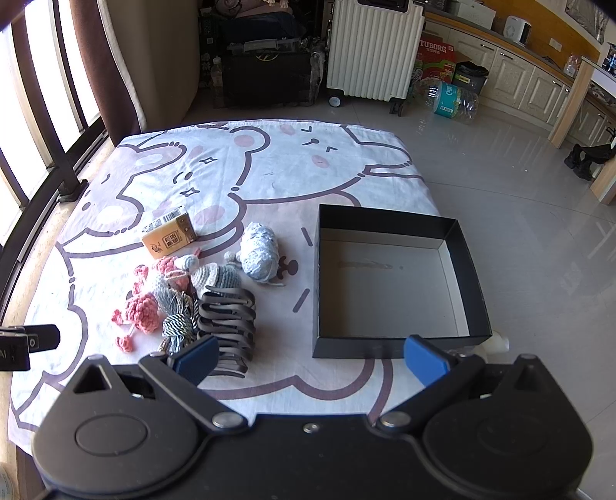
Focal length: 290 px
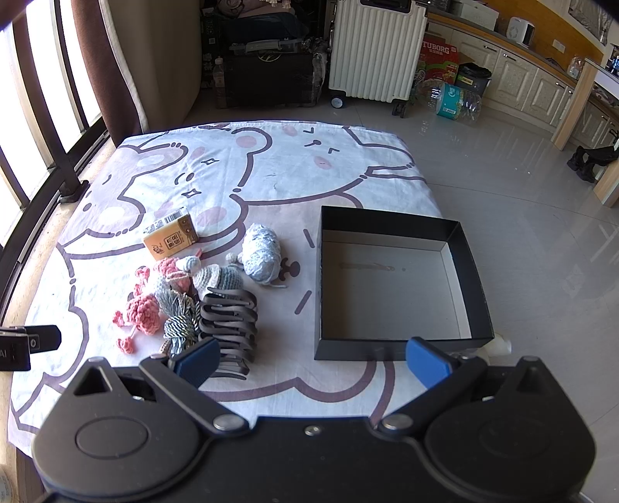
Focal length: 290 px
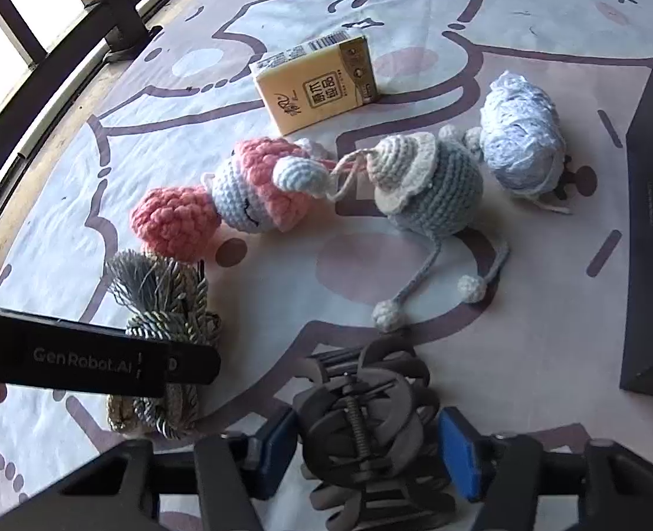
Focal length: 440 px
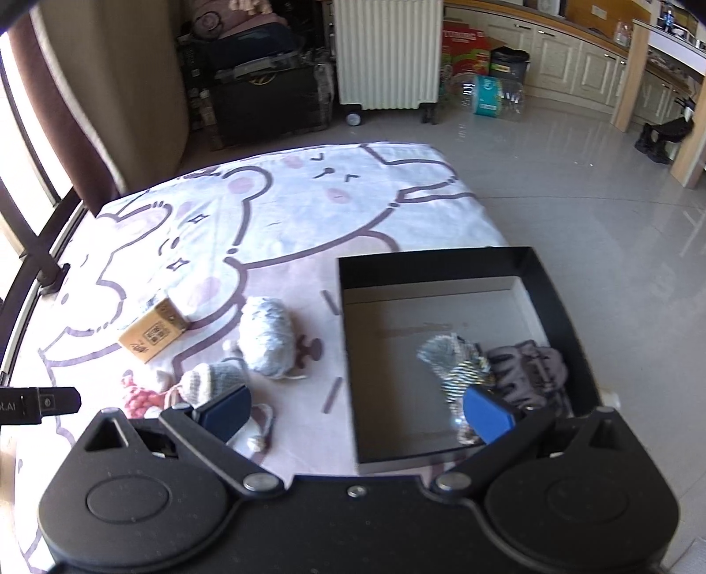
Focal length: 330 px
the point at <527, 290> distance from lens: 309 millimeters.
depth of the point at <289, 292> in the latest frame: 353 millimeters.
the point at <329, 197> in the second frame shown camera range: 463 millimeters.
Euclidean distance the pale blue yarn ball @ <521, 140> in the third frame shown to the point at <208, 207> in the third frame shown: 167 millimeters.
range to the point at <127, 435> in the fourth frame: 62 millimeters.
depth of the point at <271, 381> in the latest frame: 292 millimeters.
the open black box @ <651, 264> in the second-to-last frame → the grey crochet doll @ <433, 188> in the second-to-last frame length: 109 millimeters.
